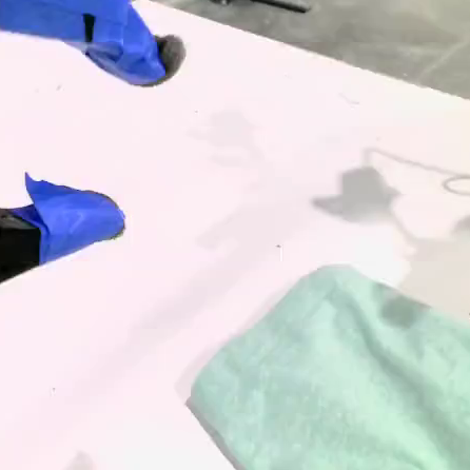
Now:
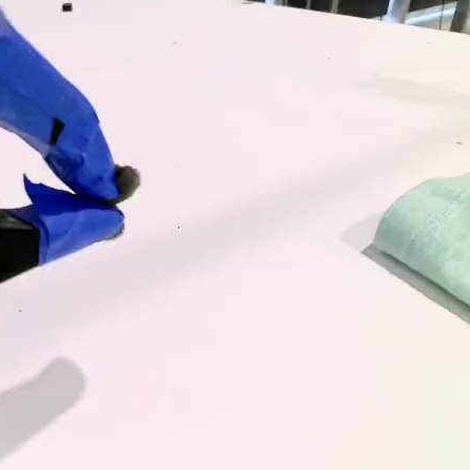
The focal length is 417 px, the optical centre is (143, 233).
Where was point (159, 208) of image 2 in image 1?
[65, 364]
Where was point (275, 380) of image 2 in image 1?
out of view
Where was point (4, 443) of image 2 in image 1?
out of view
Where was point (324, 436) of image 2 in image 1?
out of view
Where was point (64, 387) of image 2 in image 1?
out of view
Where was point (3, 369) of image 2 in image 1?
out of view
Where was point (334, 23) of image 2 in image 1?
[213, 45]
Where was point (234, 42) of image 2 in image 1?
[123, 96]
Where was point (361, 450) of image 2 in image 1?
out of view
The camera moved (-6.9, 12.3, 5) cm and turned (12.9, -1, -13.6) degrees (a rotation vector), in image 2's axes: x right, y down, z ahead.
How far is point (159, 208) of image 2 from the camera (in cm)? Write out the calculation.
In image 1: (65, 364)
Lens distortion: small
With the camera's turn undone = (65, 364) rotated by (-12.9, 1, 13.6) degrees = (22, 451)
Parallax in y = 451 - 208 = 243 px
Pixels from centre = 451 - 233 = 218 px
Depth = (focal length · move down - pixels from centre · move ahead) / parallax = (417 · 12.3 - 218 · 5) / 243 = (5129.1 - 1090) / 243 = 4039.1 / 243 = 16.6 cm
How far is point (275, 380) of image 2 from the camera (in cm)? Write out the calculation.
In image 1: out of view, so can't triangulate
Depth ≈ 10.2 cm
